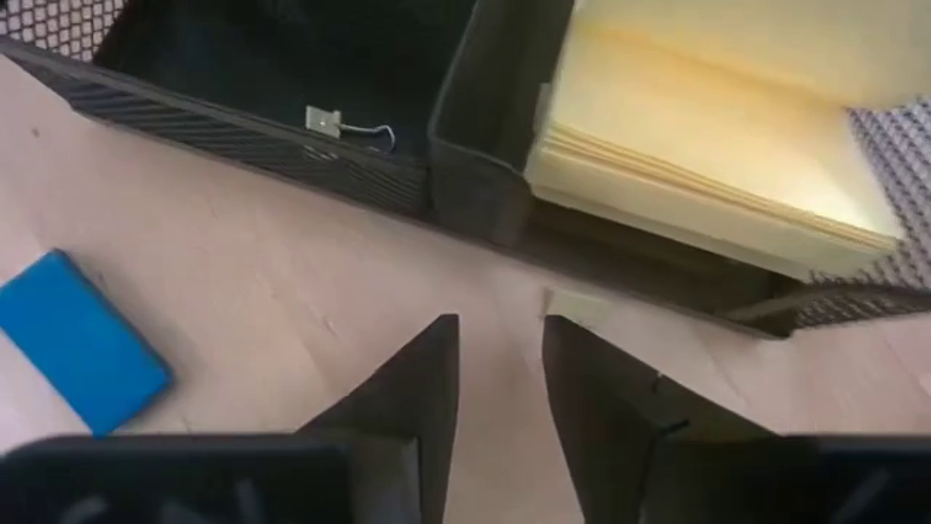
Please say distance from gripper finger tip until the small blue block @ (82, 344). approximately 10.4 centimeters
